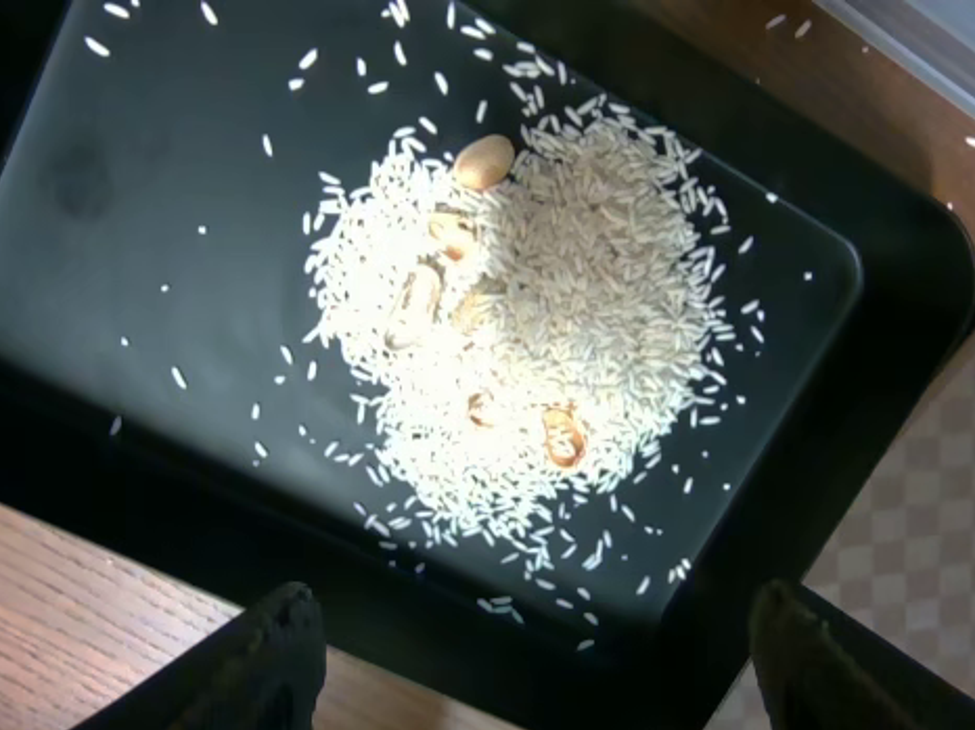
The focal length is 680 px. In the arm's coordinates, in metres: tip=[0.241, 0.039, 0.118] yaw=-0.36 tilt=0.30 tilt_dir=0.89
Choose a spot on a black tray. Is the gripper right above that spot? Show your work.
Black tray: pixel (5, 431)
Going straight down, the gripper lands at: (491, 415)
Error right in the picture ≈ -0.143 m
Error up in the picture ≈ -0.003 m
Picture right, in the arm's axes = (cos(yaw), sin(yaw)) = (cos(-0.36), sin(-0.36)) = (0.936, -0.352)
Picture up, in the arm's axes = (-sin(yaw), cos(yaw)) = (0.352, 0.936)
Move = error right * picture right + error up * picture up = -0.143 * (0.936, -0.352) + (-0.003) * (0.352, 0.936) = (-0.135, 0.048) m
New position = tip + move = (0.241, 0.039) + (-0.135, 0.048) = (0.106, 0.087) m
Length of the move = sqrt((-0.135)^2 + 0.048^2) = 0.143 m
Lined up (within 0.02 m)? 0.143 >= 0.02, so no
